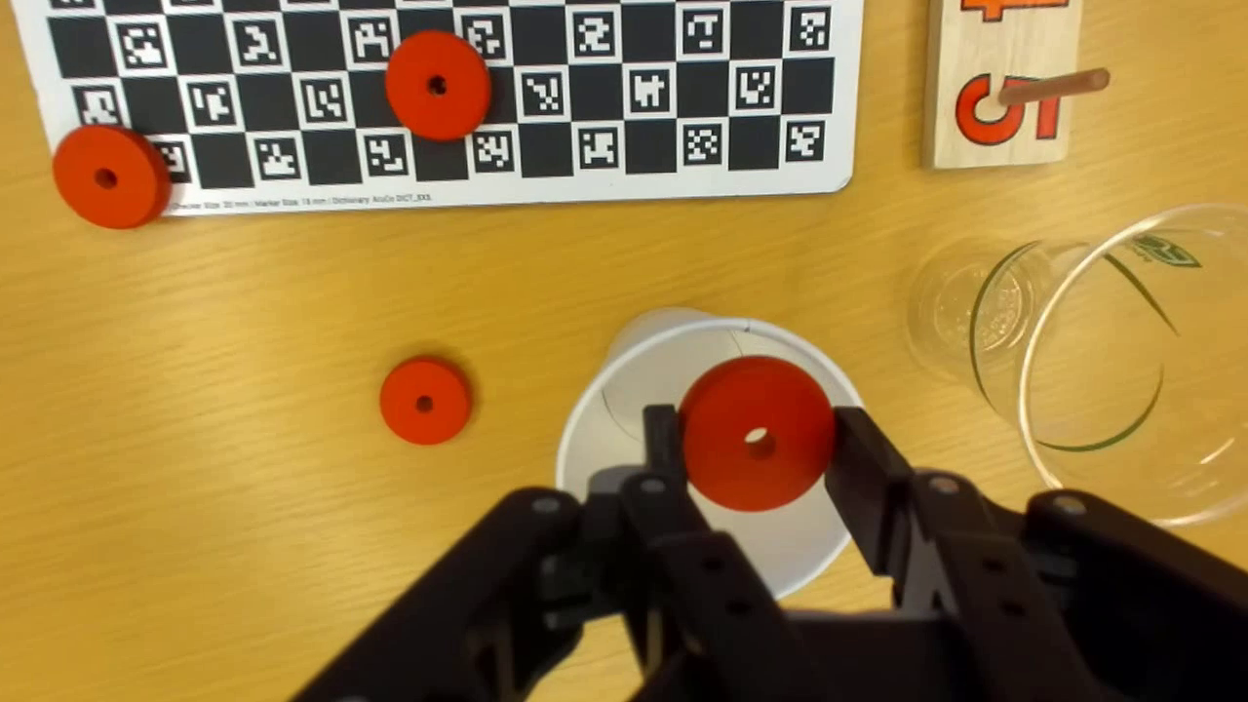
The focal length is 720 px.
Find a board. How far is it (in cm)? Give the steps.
Position in the image: (669, 98)
Edge pixels: (40, 107), (856, 107)
Size in the image = 856 - 40 = 816 px
Real size ≈ 29.9 cm
Depth = focal length * real size / size in the image = 720 * 29.9 / 816 = 26.4 cm
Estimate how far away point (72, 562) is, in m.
0.309
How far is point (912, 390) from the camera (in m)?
0.312
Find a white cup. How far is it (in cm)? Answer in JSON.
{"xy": [803, 547], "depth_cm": 20.7}
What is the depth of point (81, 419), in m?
0.295
